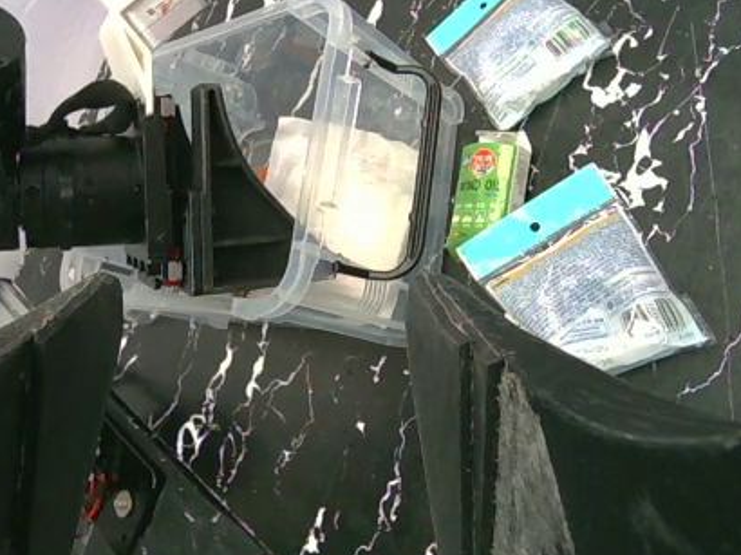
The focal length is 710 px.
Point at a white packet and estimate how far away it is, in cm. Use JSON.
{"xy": [566, 263], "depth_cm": 33.5}
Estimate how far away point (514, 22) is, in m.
0.399
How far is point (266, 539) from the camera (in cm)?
43.2
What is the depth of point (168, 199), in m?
0.284
